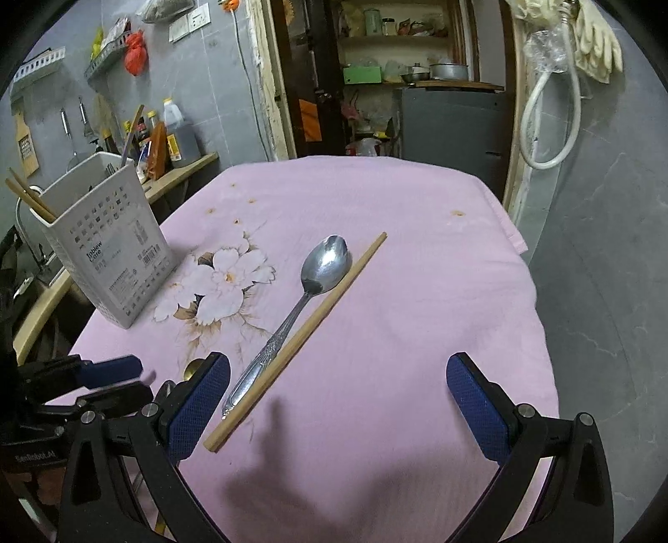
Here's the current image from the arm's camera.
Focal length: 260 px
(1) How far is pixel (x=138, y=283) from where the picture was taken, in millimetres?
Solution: Roughly 212 millimetres
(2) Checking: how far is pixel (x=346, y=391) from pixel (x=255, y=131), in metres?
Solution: Roughly 0.767 metres
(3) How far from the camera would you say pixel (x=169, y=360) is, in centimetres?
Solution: Roughly 16.9 centimetres
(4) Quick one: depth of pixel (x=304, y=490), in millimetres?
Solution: Roughly 102 millimetres
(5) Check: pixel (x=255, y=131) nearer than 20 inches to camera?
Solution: No
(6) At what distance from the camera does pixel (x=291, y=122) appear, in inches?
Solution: Roughly 26.5 inches
